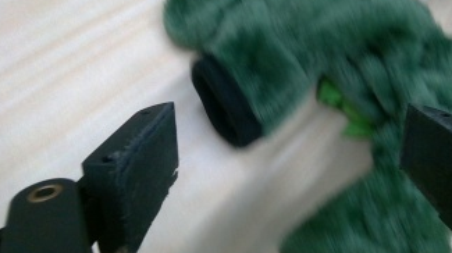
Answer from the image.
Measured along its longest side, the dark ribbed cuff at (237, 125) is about 0.047 m.
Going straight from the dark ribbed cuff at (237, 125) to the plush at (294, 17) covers 0.066 m.
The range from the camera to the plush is 0.160 m.
